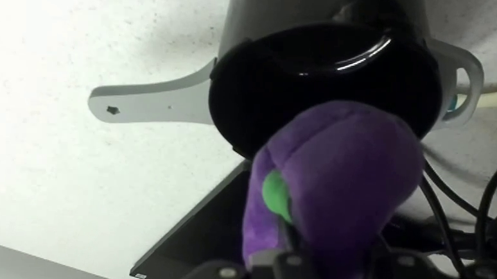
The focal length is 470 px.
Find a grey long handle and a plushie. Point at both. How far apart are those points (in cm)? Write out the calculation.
Grey long handle: at (155, 102), depth ≈ 25.6 cm
Plushie: at (354, 166), depth ≈ 14.0 cm
Offset in the image plane ≈ 8.7 cm
Depth offset = 25.6 − 14.0 = 11.6 cm
Distance = √(offset in the image plane² + depth offset²) = √(8.7² + 11.6²) = 14.5 cm
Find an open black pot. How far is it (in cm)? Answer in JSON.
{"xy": [321, 0], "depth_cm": 20.7}
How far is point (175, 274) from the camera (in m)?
0.688
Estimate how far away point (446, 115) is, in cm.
23.9
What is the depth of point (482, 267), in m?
0.122
